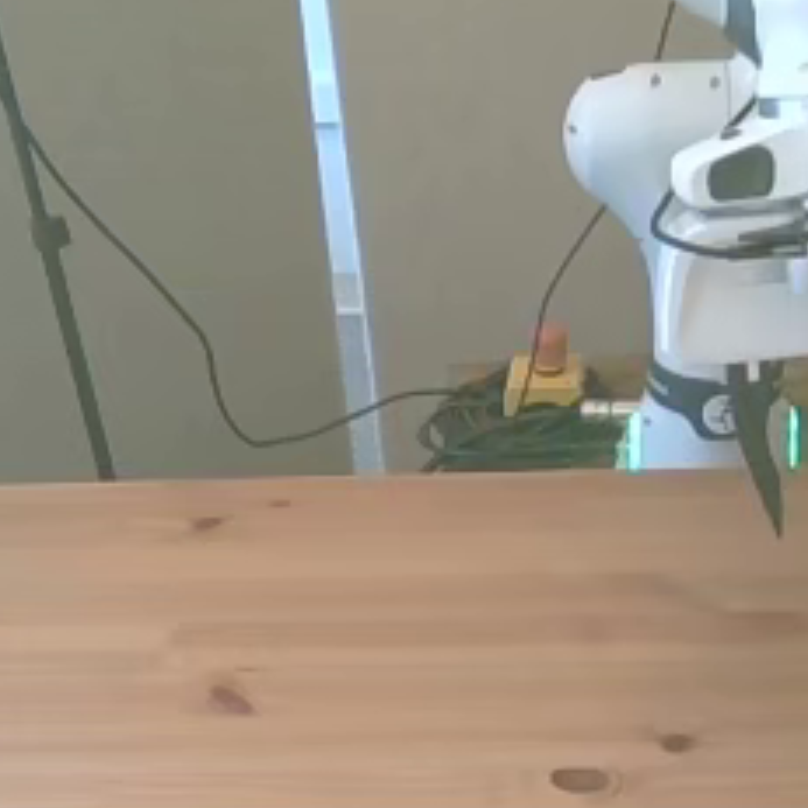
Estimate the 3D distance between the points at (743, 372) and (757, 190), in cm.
9.5
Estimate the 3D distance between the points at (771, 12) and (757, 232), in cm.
9.8
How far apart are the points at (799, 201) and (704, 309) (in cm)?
6.9
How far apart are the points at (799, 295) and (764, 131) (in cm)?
8.0
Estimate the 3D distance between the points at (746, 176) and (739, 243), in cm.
3.4
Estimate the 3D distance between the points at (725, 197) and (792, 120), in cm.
4.5
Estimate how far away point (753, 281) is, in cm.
67.5
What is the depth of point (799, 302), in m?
0.68
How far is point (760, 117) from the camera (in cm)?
65.7
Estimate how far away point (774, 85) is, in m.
0.64
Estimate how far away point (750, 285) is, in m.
0.68
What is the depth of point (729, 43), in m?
0.70
